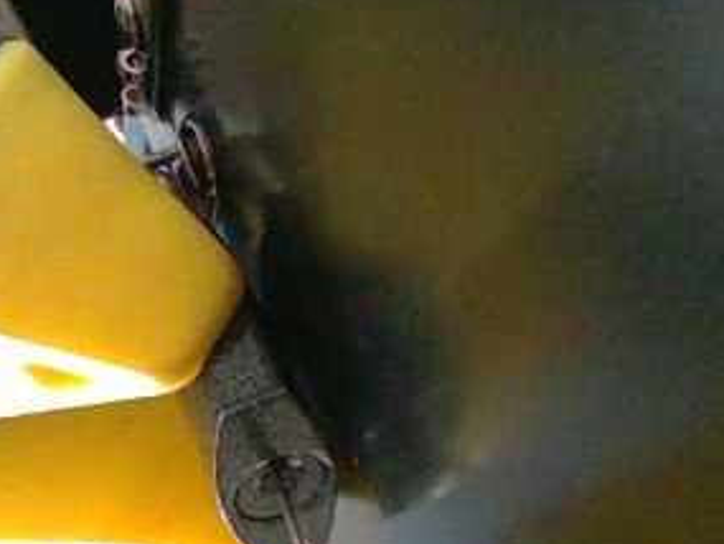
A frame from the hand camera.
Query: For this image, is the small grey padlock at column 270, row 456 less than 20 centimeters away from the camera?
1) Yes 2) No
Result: 1
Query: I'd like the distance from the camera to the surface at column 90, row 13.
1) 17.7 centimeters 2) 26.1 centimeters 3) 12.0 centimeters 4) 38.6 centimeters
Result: 1
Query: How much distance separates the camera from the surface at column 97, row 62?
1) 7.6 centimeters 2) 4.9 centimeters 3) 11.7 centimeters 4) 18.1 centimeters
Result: 4
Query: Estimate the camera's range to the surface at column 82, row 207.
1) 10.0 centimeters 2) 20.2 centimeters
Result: 1
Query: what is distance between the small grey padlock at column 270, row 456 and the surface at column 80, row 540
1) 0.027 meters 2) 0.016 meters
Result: 1
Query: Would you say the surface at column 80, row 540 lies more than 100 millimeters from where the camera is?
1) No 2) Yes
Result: 2
